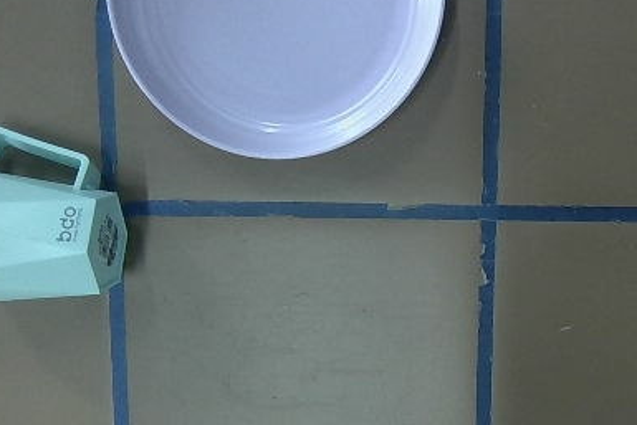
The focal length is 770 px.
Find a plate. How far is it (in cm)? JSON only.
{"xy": [275, 7], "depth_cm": 47.1}
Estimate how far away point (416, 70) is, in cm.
46.0
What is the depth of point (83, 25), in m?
0.481
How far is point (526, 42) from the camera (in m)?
0.472
